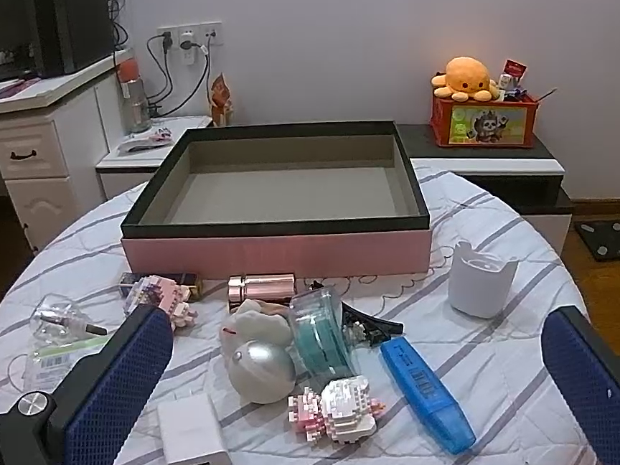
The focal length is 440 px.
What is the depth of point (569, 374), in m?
0.088
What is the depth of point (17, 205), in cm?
113.9
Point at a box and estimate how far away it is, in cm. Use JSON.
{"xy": [276, 249], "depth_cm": 37.5}
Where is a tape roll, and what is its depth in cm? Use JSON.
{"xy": [321, 335], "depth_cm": 28.3}
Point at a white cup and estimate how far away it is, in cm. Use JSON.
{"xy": [481, 278], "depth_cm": 33.0}
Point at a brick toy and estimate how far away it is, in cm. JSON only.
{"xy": [336, 407], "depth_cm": 24.7}
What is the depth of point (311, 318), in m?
0.292
